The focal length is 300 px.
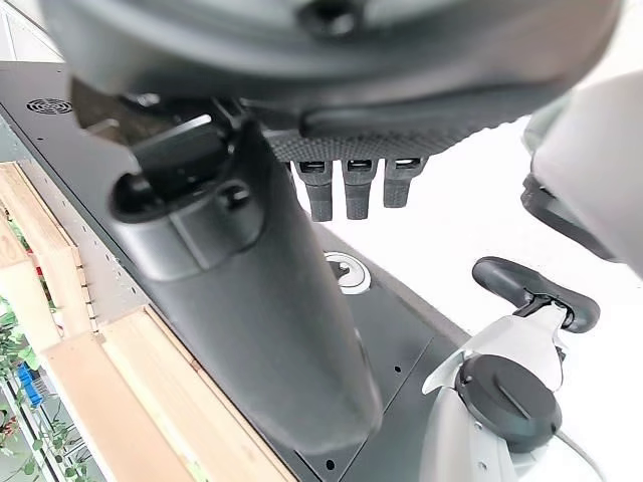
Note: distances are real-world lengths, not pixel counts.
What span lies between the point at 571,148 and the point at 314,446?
0.235 metres

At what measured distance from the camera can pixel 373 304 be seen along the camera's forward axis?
2.111ft

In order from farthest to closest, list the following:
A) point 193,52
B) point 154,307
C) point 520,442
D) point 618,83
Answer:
point 154,307 → point 520,442 → point 618,83 → point 193,52

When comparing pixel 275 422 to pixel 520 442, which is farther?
pixel 520 442

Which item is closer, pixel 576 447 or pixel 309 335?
pixel 309 335

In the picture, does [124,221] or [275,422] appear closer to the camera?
[124,221]

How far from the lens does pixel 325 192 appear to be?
6.29 inches

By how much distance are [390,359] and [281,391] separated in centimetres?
53.1

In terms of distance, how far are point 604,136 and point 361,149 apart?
19.0 centimetres

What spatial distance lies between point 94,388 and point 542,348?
1.898ft

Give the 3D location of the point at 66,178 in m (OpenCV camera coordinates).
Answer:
(-0.541, -0.156, 0.653)

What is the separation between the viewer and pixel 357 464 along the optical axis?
40.6 centimetres

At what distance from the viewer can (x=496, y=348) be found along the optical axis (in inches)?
14.33

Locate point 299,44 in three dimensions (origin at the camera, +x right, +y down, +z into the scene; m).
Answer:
(-0.003, -0.030, 0.044)

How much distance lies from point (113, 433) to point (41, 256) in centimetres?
48.5

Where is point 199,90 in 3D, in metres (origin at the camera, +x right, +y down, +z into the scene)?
(-0.020, -0.027, 0.052)

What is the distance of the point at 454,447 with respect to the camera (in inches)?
10.54

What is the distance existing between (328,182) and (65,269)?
0.770 metres

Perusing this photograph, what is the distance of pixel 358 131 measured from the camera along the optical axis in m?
0.063

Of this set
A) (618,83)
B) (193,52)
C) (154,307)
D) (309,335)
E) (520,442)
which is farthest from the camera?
(154,307)

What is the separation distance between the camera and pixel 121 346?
449 millimetres

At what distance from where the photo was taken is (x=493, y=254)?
0.561 m

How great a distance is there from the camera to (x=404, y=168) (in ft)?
0.406
